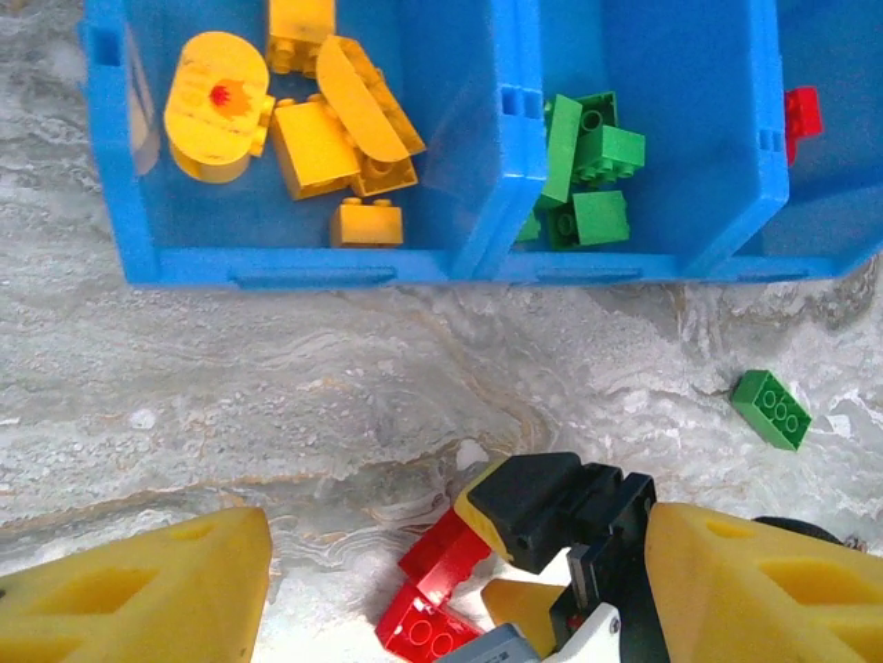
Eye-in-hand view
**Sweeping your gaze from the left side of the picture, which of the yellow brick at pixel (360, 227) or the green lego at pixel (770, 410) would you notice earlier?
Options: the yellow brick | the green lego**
the yellow brick

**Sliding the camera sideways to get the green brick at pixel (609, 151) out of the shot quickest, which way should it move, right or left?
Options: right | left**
left

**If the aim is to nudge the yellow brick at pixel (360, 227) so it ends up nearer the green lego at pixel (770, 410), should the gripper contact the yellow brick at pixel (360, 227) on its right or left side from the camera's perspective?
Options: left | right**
left

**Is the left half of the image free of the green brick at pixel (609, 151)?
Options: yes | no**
yes

